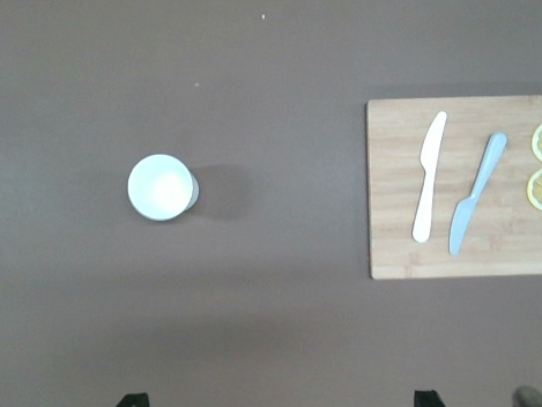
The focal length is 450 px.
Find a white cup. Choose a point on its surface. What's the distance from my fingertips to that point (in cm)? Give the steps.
Where the fingertips would meet: at (282, 398), depth ≈ 16.4 cm
White cup: at (163, 187), depth ≈ 52.8 cm
Forward = object depth - fingertip depth = 52.8 - 16.4 = 36.4 cm
Right of the fingertips ≈ -16.4 cm
Down from the fingertips ≈ -11.6 cm
Straight-line distance = sqrt(forward^2 + right^2 + down^2) = sqrt(36.4^2 + (-16.4)^2 + (-11.6)^2) = 41.6 cm
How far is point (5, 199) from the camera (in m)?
0.604
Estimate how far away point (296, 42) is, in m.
0.595
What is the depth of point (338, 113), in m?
0.600
